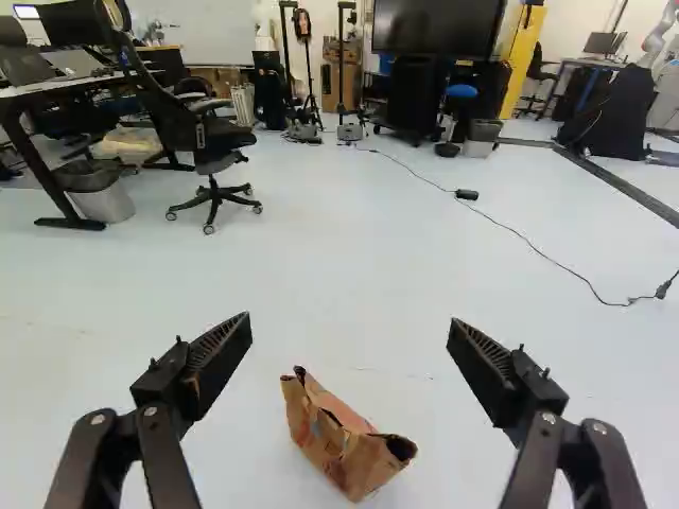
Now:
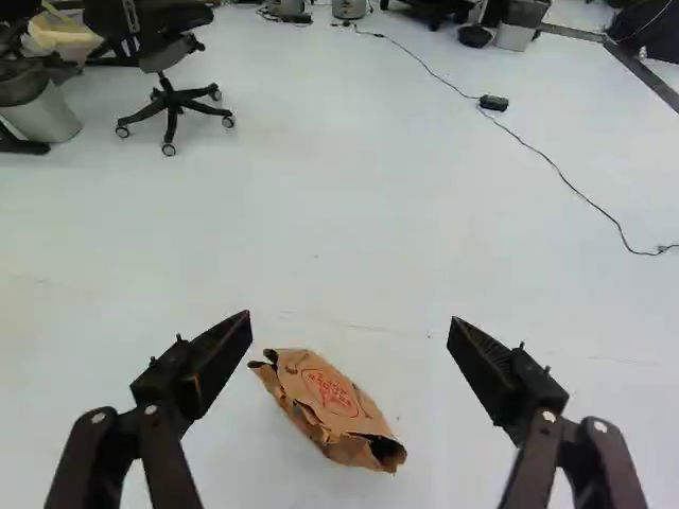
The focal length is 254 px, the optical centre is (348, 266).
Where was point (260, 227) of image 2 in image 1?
[281, 288]
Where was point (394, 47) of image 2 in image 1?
[385, 158]
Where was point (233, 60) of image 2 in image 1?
[262, 168]
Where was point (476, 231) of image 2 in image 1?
[465, 290]
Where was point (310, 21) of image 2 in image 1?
[321, 142]
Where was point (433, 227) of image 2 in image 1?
[427, 287]
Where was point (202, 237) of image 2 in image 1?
[231, 295]
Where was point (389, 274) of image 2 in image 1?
[393, 325]
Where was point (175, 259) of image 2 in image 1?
[207, 313]
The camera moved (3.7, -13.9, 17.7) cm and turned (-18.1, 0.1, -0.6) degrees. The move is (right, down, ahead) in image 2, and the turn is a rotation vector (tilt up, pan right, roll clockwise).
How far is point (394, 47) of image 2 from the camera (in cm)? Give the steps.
In image 1: (385, 158)
Lens distortion: small
Corrected for the turn = (385, 158) rotated by (18.1, -0.1, 0.6) degrees = (395, 45)
Shift in y = 45 - 47 = -2 px, too small to triangulate
Depth: about 230.1 cm
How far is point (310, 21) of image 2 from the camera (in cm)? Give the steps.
In image 1: (321, 142)
Lens distortion: small
Corrected for the turn = (321, 142) rotated by (18.1, -0.1, 0.6) degrees = (316, 19)
Shift in x = 316 - 310 = 6 px, too small to triangulate
Depth: about 258.7 cm
